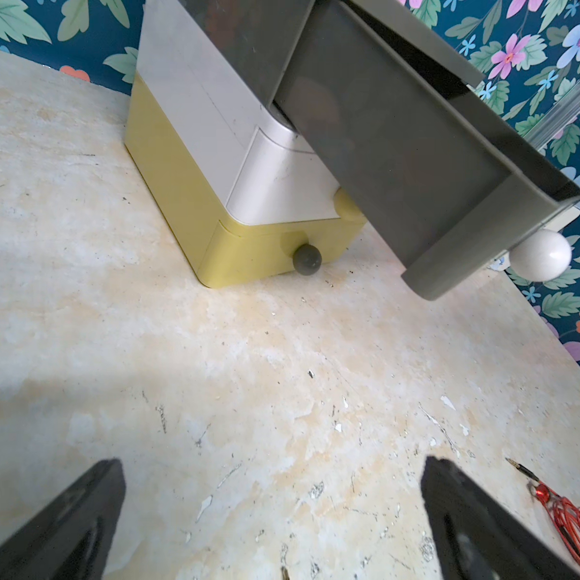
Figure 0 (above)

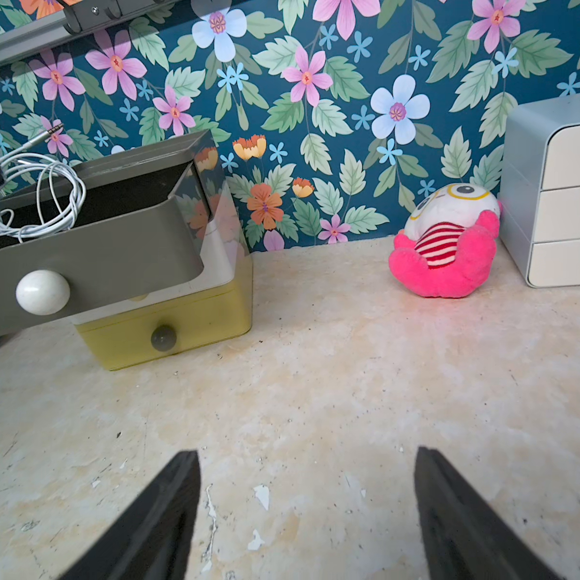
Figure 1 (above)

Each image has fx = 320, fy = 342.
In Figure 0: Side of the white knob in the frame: right.
